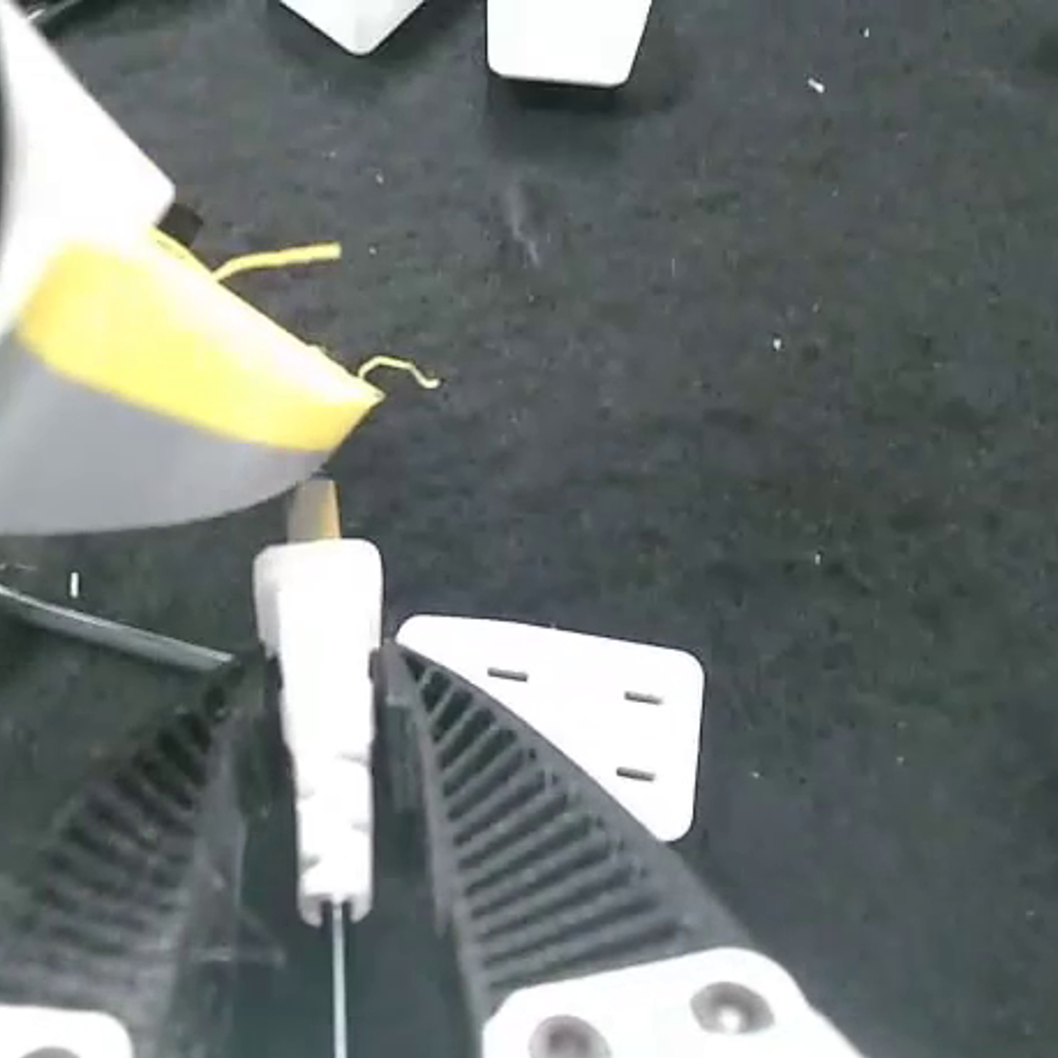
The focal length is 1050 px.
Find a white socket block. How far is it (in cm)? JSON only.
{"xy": [541, 40], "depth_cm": 21.3}
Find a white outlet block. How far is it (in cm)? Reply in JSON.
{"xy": [613, 703], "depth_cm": 16.3}
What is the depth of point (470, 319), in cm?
20.9
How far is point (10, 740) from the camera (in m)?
0.18
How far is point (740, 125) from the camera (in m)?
0.23
